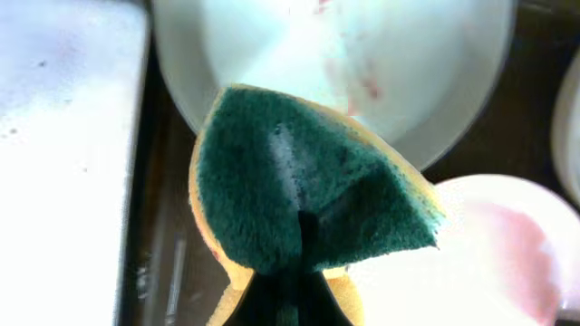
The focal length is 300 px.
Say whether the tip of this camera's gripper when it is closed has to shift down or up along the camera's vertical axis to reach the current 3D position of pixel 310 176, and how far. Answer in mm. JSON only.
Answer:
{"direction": "up", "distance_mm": 30}

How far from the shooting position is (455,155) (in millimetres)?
204

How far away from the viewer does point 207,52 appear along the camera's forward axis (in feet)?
0.552

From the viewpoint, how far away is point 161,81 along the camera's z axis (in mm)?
164

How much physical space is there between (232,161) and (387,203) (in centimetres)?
4.7

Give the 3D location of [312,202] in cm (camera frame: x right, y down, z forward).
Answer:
(0.6, 1.1, 8.7)

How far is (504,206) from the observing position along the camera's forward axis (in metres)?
0.206

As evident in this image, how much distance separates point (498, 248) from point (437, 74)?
13.2 cm

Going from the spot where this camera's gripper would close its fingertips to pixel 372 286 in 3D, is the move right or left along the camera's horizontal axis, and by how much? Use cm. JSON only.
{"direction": "right", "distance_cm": 5.7}

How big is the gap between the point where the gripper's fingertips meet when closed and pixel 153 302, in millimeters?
130

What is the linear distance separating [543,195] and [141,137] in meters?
0.265

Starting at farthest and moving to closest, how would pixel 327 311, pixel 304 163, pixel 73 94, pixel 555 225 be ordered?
1. pixel 555 225
2. pixel 73 94
3. pixel 304 163
4. pixel 327 311

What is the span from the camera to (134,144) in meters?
0.164

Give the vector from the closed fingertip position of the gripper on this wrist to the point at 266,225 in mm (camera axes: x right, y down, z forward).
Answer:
(-6, -16, -11)

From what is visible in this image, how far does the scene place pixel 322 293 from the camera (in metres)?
0.067

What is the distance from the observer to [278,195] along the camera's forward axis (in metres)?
0.086

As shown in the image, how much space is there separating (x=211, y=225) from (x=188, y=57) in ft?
0.383

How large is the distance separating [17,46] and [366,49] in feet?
0.645

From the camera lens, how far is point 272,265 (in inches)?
3.19

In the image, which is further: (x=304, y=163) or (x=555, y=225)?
(x=555, y=225)

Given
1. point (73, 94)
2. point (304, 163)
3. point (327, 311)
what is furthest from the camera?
point (73, 94)

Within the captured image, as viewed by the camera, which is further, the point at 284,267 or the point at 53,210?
the point at 53,210

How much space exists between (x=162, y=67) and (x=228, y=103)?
0.312 ft

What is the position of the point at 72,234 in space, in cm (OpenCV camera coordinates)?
(-12.2, 3.9, 16.3)

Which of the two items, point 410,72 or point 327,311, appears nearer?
point 327,311

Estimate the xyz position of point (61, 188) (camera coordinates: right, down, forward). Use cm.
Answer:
(-12.7, 1.4, 16.0)

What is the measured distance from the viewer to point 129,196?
16.6cm
